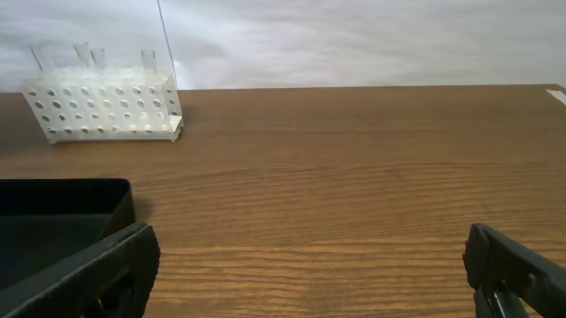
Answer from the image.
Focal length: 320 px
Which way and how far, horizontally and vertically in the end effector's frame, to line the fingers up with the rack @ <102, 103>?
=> left 0.286 m and down 0.079 m
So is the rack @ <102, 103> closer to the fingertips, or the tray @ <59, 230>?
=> the tray
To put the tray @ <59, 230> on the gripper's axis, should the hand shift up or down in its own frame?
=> down
